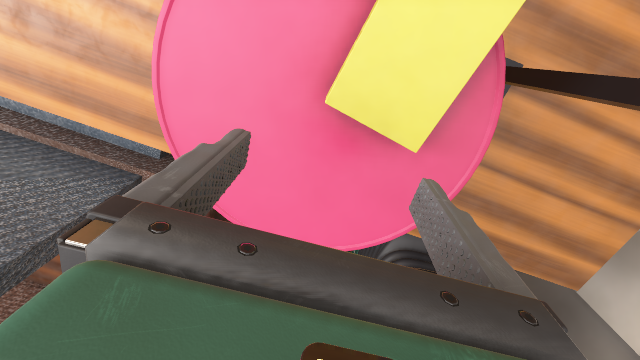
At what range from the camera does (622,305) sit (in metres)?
0.885

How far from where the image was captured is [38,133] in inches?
29.84

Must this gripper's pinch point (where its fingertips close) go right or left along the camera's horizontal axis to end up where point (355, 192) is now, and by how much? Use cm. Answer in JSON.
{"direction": "right", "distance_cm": 2.9}

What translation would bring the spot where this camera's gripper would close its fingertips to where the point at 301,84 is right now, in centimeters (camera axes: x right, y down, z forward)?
(-2.5, -8.2, 7.7)

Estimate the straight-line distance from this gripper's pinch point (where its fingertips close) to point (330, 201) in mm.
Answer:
129

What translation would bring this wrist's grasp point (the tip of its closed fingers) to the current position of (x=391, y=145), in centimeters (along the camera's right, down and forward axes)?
(6.2, -2.8, 9.6)

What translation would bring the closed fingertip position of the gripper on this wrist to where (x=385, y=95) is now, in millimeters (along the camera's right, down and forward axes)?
(44, -62, 44)

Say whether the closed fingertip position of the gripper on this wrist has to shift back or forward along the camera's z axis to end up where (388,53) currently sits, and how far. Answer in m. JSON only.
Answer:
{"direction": "forward", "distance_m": 0.032}

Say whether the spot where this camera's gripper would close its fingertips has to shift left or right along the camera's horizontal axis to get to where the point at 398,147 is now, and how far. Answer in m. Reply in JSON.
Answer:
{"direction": "right", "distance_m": 0.069}

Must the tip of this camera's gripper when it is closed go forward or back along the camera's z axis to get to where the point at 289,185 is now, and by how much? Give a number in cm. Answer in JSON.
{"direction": "forward", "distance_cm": 12.0}

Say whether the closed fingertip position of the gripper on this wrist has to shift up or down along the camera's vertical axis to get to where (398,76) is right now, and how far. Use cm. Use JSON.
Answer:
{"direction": "up", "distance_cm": 7.5}

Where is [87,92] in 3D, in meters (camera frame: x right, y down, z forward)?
(-0.450, -0.169, 0.557)

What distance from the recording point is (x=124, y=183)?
73.2 centimetres

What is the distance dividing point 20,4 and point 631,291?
1.646 m

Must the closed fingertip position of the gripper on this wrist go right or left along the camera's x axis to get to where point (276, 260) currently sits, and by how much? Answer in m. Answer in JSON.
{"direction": "left", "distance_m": 0.019}

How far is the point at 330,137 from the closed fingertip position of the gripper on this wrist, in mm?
103

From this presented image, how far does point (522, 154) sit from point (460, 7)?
0.470 metres

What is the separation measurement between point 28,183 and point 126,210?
79.1 cm

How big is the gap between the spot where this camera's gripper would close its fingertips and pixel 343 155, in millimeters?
106

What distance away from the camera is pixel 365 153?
0.940 ft
